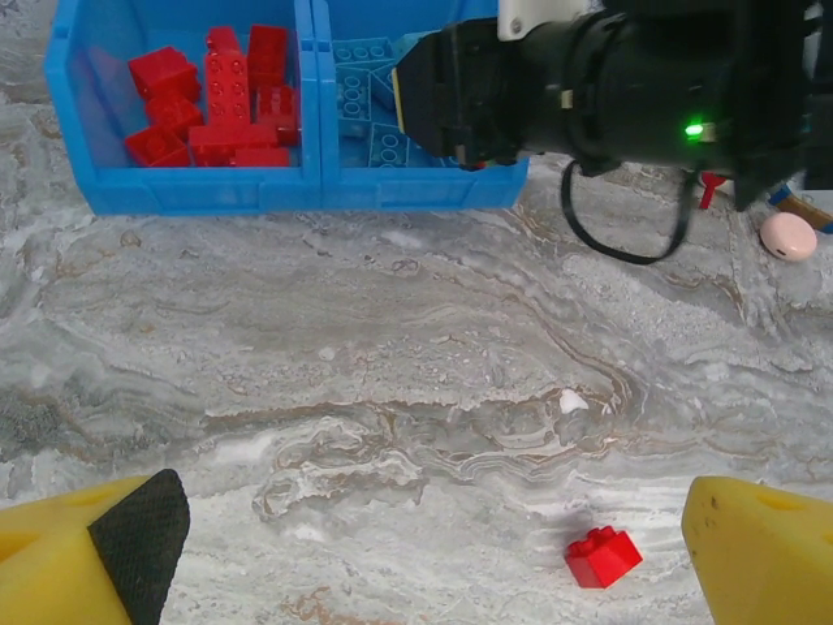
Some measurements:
Moving the center of a region of interest from the red lego seen at <603, 559> over to the blue brick seen at <388, 143>, is the horizontal move to the left or right? -> Left
If this photo were flipped left to right, would the red lego seen at <603, 559> appear to the left or right of the blue brick seen at <388, 143>? -> Left
Reading the photo row by row from the bottom, which of the red lego seen at <603, 559> or the blue brick seen at <388, 143> would you reach first? -> The red lego
